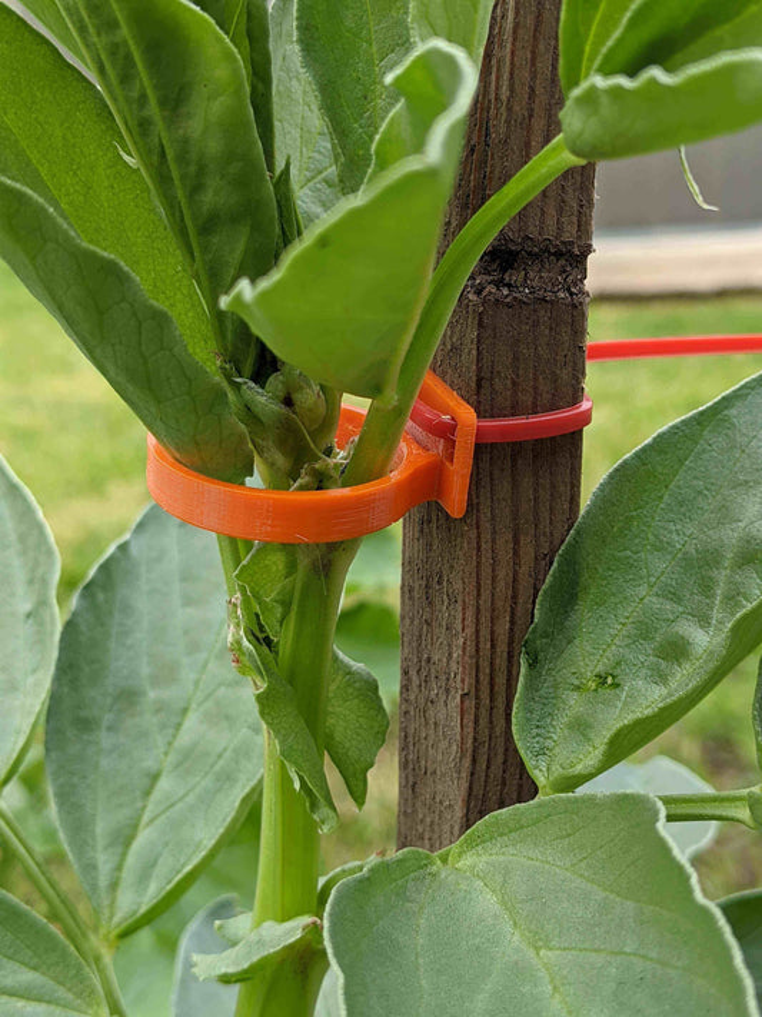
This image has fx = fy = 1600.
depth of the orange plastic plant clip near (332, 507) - 201 millimetres
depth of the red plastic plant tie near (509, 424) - 224 millimetres
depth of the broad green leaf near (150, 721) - 269 millimetres
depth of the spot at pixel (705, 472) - 219 millimetres
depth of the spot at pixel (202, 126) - 182 millimetres
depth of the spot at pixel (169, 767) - 267 millimetres
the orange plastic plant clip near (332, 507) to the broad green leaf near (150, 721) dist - 84 millimetres
